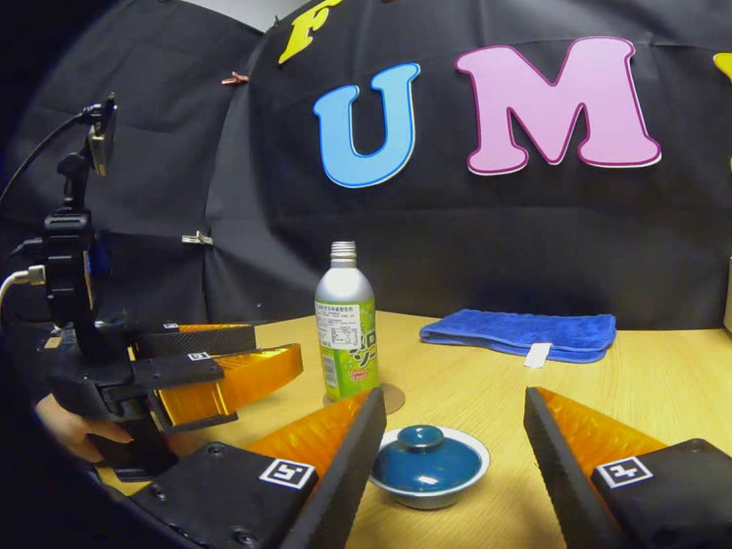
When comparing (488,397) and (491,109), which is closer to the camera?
(488,397)

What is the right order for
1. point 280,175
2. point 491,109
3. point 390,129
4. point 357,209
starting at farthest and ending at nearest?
point 280,175 > point 357,209 > point 390,129 > point 491,109

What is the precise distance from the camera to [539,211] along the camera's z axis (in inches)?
19.54

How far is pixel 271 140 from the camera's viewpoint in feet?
3.318

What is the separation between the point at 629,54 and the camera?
26.5 centimetres

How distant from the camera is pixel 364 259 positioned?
2.751 ft

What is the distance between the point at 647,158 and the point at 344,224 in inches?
28.83

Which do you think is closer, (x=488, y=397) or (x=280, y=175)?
(x=488, y=397)

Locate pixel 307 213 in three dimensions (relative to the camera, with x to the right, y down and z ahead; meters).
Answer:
(-0.188, -0.208, 0.949)

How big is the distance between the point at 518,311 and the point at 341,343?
1.455ft

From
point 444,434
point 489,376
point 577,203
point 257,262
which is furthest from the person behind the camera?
point 257,262

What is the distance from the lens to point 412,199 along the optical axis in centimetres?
68.4

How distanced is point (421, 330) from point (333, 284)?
33.9 centimetres

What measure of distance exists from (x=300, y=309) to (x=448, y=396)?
76.6 centimetres

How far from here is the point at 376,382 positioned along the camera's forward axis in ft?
1.054

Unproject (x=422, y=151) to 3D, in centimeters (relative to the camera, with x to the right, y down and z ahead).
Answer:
(11.2, -30.5, 63.2)

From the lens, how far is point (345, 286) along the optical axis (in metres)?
0.297

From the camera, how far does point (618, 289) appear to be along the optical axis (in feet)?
1.402

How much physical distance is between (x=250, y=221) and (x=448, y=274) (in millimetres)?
793

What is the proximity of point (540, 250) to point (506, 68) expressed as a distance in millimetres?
426

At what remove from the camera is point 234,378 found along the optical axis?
170mm

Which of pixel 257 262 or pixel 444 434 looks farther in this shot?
pixel 257 262

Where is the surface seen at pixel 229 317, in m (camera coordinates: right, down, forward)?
(-0.583, 0.201, 1.228)
